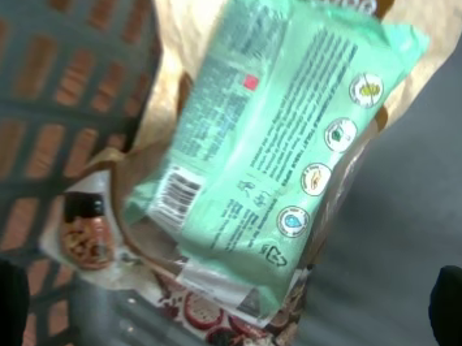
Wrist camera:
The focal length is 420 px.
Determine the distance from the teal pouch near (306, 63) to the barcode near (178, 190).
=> 7.3 centimeters.
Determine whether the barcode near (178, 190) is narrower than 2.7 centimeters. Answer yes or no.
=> Yes.
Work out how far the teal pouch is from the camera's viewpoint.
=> 16.4 centimeters.
